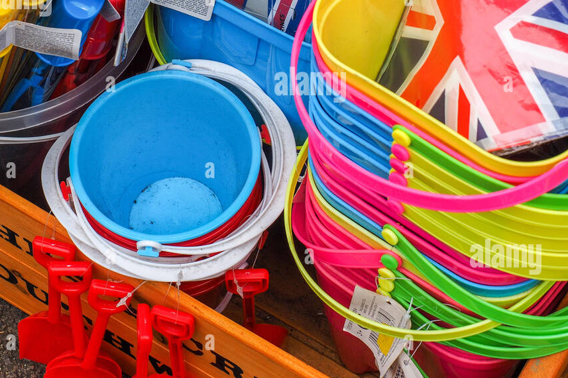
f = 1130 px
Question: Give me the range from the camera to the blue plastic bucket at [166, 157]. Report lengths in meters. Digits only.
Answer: 0.846

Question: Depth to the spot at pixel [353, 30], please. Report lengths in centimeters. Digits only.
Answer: 67.3

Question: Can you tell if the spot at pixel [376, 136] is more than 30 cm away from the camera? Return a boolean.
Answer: true

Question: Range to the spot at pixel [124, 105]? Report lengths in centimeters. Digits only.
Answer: 79.4

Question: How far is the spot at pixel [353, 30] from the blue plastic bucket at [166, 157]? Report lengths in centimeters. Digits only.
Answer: 23.3

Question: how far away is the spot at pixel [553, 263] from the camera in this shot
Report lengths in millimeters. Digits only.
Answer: 624

